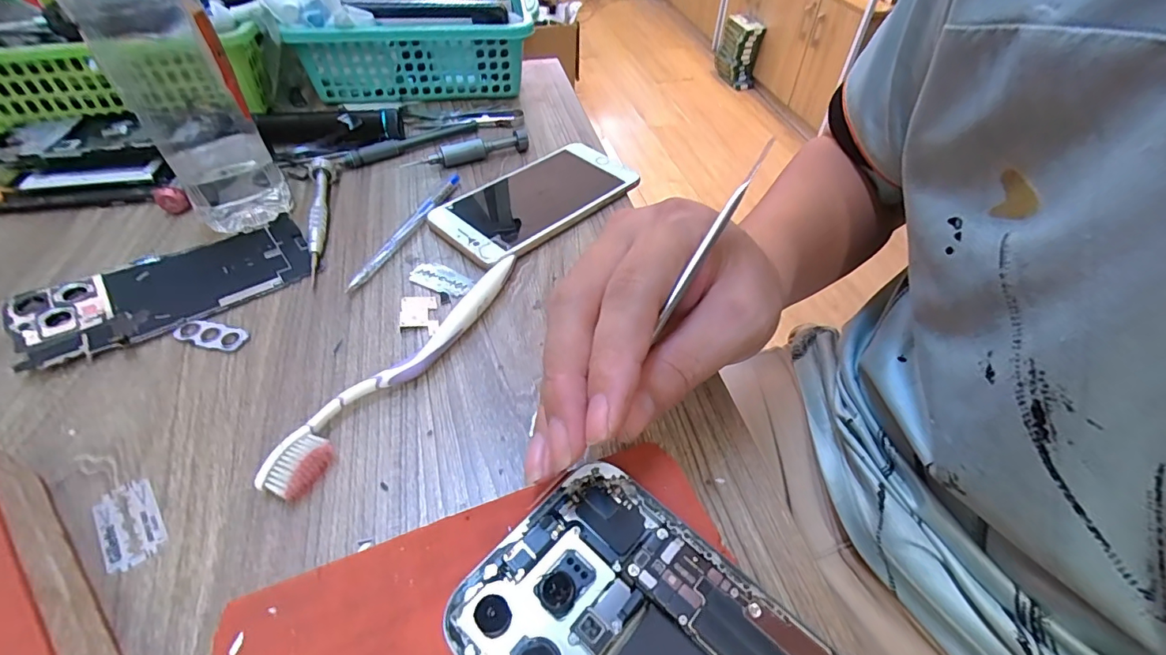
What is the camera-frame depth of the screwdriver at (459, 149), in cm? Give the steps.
Opposite edges: (401, 165), (529, 139)
Real span across the view ~ 10.8 cm
Span in pixels = sqrt((529 - 401)**2 + (165 - 139)**2) = 131 px
Focal length ~ 500 px
Distance = focal length * real span / span in pixels = 500 * 10.8 / 131 = 41.2 cm
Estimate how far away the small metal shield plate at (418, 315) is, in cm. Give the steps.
Opposite edges: (397, 323), (439, 323)
Real span across the view ~ 2.4 cm
Span in pixels = 439 - 397 = 42 px
Distance = focal length * real span / span in pixels = 500 * 2.4 / 42 = 28.6 cm
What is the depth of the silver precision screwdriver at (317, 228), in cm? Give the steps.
Opposite edges: (325, 168), (312, 287)
Real span across the view ~ 8.5 cm
Span in pixels = sqrt((325 - 312)**2 + (287 - 168)**2) = 120 px
Distance = focal length * real span / span in pixels = 500 * 8.5 / 120 = 35.4 cm
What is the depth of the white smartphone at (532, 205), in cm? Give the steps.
Opposite edges: (451, 245), (622, 164)
Real span across the view ~ 14.2 cm
Span in pixels = sqrt((622 - 451)**2 + (245 - 164)**2) = 189 px
Distance = focal length * real span / span in pixels = 500 * 14.2 / 189 = 37.6 cm
